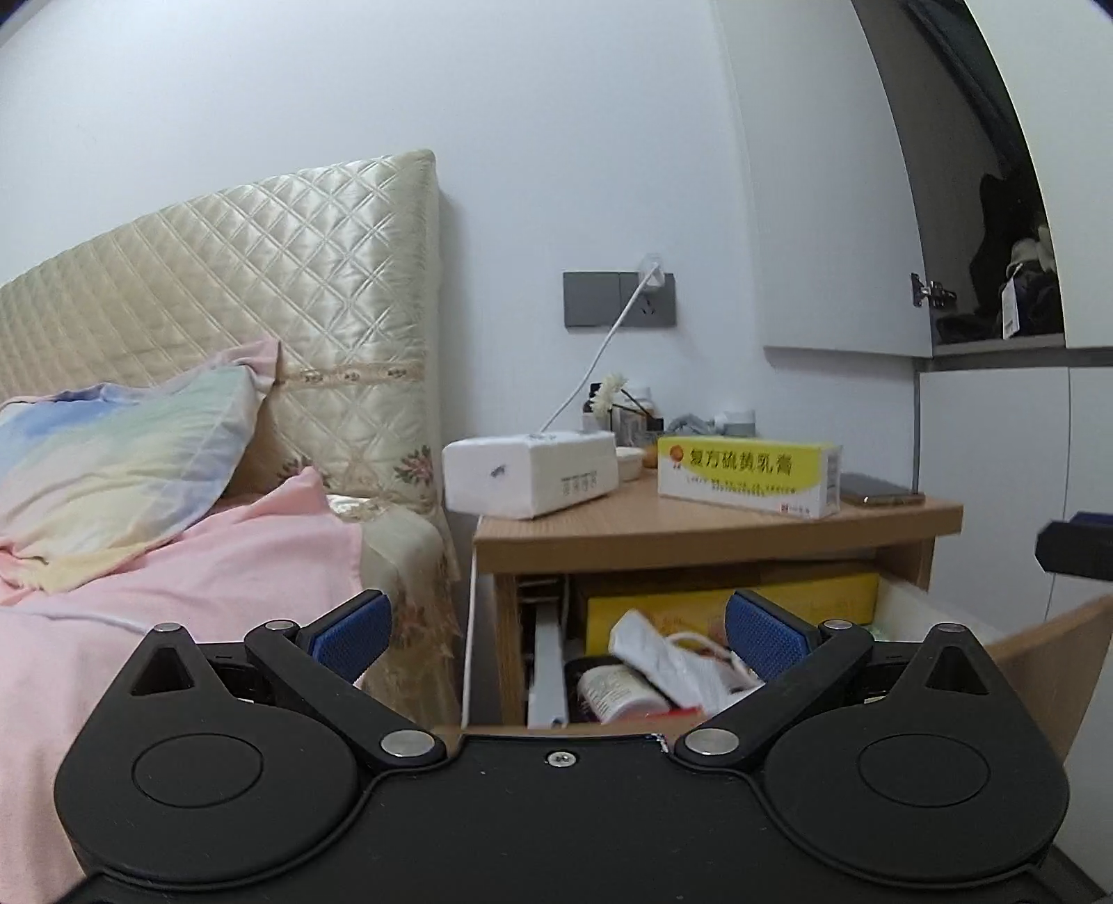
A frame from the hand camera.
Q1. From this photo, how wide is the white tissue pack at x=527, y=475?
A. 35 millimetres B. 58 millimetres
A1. B.

